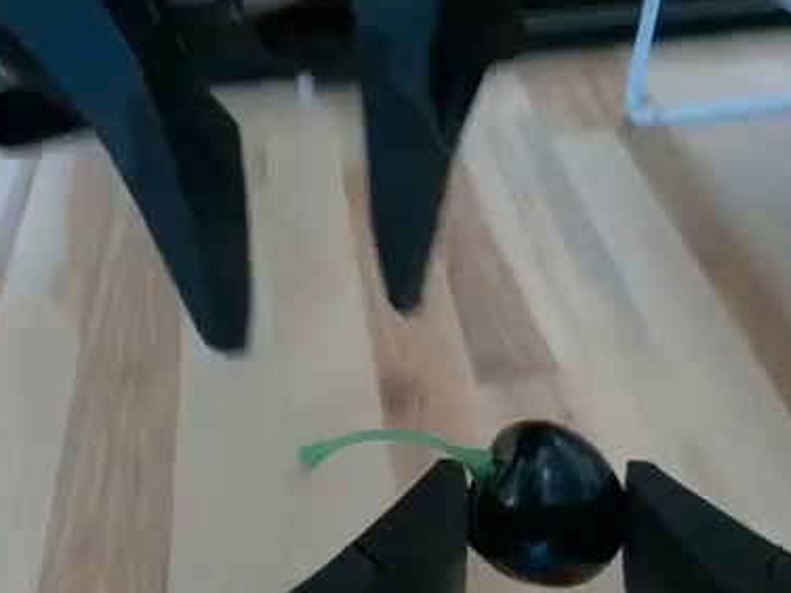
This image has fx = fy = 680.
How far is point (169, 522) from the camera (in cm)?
26.1
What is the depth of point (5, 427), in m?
0.287
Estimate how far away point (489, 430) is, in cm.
29.0
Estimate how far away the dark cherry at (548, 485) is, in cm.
9.5
